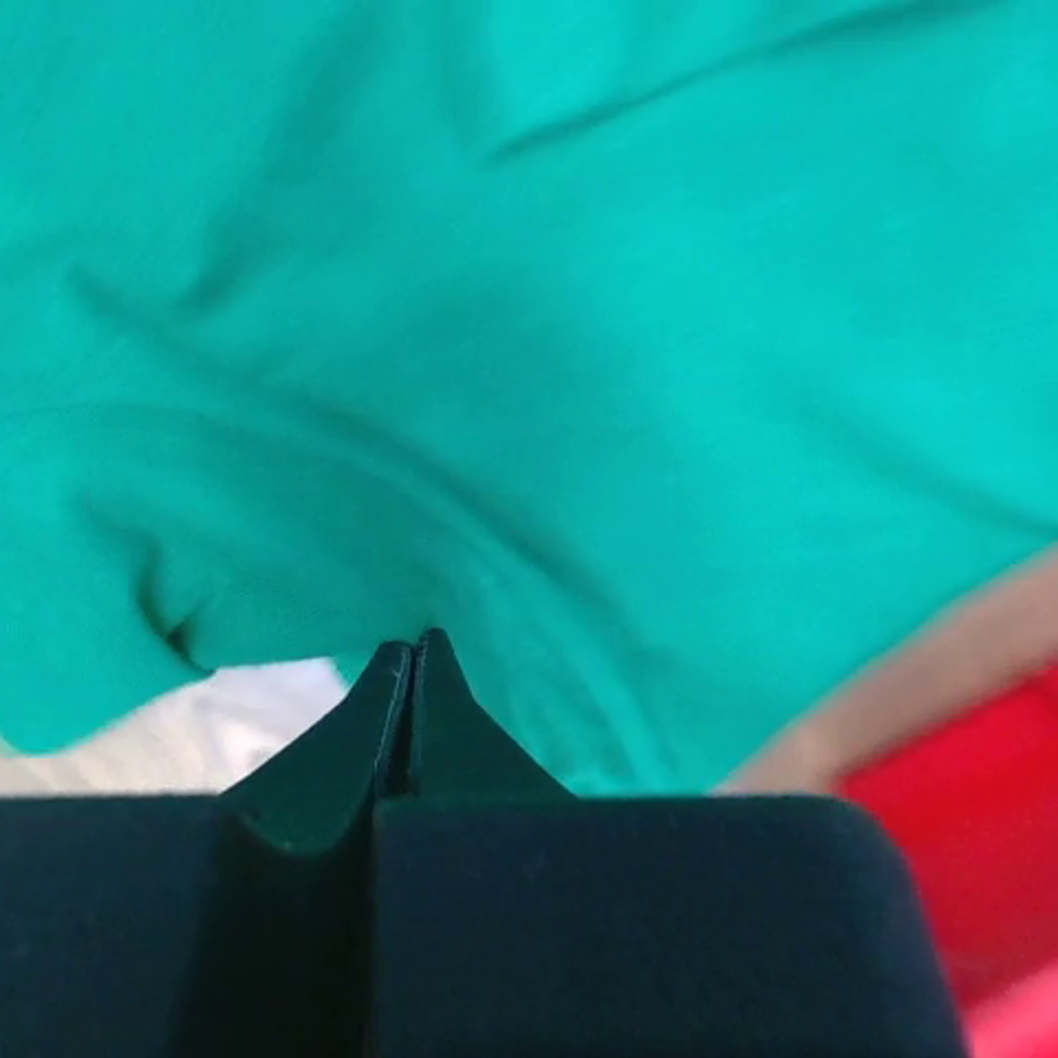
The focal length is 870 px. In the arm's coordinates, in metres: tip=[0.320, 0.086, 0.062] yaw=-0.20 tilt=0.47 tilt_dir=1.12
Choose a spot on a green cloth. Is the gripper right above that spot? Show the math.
Green cloth: pixel (649, 347)
Where the gripper would land: (397, 543)
Error right in the image ≈ 0.052 m
Error up in the image ≈ 0.042 m
Image right, in the arm's axes = (cos(yaw), sin(yaw)) = (cos(-0.20), sin(-0.20)) = (0.980, -0.199)
Image up, in the arm's axes = (-sin(yaw), cos(yaw)) = (0.199, 0.980)
Move = error right × image right + error up × image up = 0.052 × (0.980, -0.199) + 0.042 × (0.199, 0.980) = (0.059, 0.031) m
Goal = tip + move = (0.320, 0.086) + (0.059, 0.031) = (0.379, 0.117) m
Distance to move = √(0.059² + 0.031²) = 0.067 m
Lined up (within 0.02 m)? 0.067 ≥ 0.02, so no
